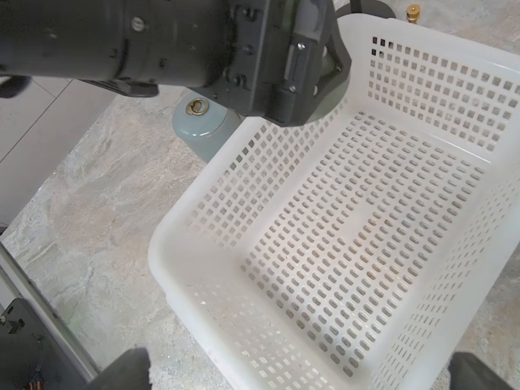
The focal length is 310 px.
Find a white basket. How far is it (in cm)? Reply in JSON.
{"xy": [330, 251], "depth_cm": 36.5}
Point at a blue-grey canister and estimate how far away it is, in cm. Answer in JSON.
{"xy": [203, 121], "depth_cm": 38.1}
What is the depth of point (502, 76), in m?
0.296
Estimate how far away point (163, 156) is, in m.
0.522
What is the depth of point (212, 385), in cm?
34.8
